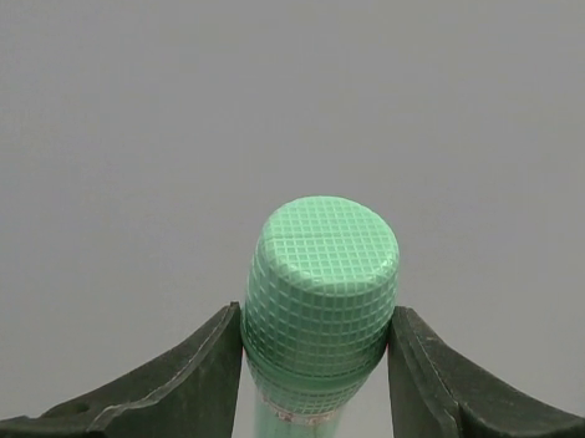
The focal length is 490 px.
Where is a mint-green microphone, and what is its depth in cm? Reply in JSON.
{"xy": [318, 311], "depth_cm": 11.8}
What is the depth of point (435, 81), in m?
0.42
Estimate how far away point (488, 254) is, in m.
0.53
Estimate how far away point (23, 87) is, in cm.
33.3
